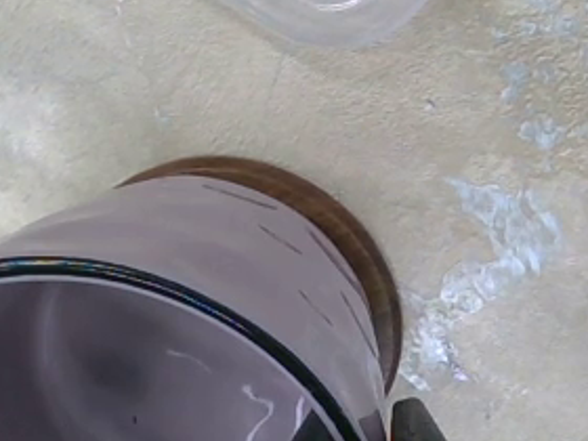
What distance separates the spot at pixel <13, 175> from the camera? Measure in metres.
0.217 m.
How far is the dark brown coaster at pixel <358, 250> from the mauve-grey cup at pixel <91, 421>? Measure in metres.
0.073 m.
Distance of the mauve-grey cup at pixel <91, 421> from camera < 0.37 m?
Yes.
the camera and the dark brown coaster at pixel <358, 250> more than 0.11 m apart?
Yes.
